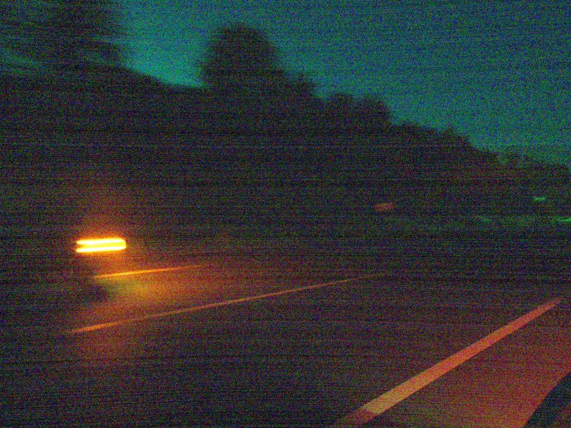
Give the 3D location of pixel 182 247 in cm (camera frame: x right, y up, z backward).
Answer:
(-402, -126, -1376)

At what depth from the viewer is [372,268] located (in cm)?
944

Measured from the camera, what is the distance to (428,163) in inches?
1685

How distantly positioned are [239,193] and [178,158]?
4.99 meters

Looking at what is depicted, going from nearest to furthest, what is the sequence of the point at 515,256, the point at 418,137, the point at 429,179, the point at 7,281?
the point at 7,281, the point at 515,256, the point at 429,179, the point at 418,137

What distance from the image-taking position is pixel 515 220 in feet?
125

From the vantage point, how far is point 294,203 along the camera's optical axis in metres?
25.5

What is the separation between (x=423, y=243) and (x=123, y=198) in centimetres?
1480

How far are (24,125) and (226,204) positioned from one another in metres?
10.9

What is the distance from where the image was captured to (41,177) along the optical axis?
16443mm

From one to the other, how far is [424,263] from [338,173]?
22049mm

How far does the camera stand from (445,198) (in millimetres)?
40264

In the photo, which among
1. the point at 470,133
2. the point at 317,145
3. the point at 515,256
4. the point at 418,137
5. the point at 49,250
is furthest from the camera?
the point at 470,133

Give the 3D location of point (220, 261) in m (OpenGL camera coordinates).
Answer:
(-1.94, -1.36, -10.63)

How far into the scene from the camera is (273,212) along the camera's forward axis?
2073 centimetres

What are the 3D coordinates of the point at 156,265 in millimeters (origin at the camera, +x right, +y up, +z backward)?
(-3601, -1366, -9831)

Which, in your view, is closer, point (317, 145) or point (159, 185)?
point (159, 185)

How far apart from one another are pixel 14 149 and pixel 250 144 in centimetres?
1492

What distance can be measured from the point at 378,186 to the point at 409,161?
25.8 feet

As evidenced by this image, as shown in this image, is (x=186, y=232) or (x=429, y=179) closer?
(x=186, y=232)

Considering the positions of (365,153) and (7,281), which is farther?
(365,153)

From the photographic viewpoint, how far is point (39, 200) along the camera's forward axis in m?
15.2

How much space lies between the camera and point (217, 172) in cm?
2462
